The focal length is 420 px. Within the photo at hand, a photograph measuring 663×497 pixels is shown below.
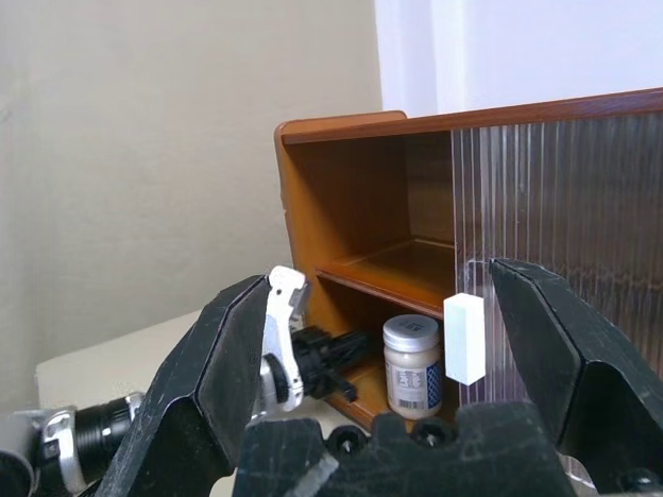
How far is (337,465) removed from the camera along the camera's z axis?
5.9cm

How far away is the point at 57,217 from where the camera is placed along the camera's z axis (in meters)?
0.67

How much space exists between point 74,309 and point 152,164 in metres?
0.28

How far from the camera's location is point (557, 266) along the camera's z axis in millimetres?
231

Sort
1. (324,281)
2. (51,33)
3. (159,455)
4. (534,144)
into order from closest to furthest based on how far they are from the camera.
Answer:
(159,455) → (534,144) → (324,281) → (51,33)

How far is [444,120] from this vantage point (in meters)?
0.24

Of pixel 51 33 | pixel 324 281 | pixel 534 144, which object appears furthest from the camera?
pixel 51 33

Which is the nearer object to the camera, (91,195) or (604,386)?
(604,386)

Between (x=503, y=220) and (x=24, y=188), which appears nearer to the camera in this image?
(x=503, y=220)

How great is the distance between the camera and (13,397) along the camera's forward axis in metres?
0.67

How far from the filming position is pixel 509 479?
0.06 metres

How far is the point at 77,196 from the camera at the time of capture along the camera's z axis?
0.68m

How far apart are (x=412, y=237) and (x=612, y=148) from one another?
1.039 ft

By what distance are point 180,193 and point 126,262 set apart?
0.506 ft

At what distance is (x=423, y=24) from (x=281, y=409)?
81.0 cm

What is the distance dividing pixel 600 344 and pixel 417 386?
0.30m

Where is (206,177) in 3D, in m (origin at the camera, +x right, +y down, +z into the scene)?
(-0.235, -0.133, 0.783)

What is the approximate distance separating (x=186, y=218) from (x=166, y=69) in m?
0.26

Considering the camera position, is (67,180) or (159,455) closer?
(159,455)

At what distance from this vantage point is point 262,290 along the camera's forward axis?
0.341 ft

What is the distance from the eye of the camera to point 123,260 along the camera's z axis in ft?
2.39

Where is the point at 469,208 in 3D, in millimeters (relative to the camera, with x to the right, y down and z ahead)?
(81, -23, 247)

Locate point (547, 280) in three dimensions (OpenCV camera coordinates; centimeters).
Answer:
(4.5, 0.7, 8.7)
